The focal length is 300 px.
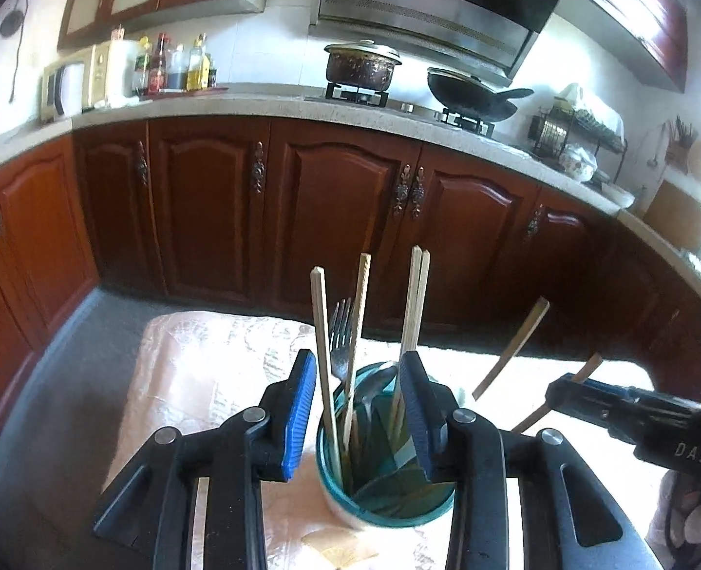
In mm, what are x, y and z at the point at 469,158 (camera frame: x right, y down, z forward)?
(318, -341, 714)

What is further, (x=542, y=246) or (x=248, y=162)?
(x=542, y=246)

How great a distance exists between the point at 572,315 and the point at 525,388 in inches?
35.69

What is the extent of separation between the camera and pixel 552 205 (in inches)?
30.18

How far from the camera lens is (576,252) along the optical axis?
0.86 m

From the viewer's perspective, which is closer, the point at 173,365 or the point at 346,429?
the point at 346,429

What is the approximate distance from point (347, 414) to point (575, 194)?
967mm

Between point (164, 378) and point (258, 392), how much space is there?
0.363 feet

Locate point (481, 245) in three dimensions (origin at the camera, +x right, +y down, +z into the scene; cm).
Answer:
(40.8, -12.6, 87.4)

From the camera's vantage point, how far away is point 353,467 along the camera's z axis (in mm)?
203

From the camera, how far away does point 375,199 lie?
0.81 meters

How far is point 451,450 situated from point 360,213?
79.9 cm

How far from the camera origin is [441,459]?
0.07 metres

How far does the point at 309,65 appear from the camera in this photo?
98.6 centimetres

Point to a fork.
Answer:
(341, 331)

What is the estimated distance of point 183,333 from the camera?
0.31 metres

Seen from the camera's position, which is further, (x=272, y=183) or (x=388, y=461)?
(x=272, y=183)

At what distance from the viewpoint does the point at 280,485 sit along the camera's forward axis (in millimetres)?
235
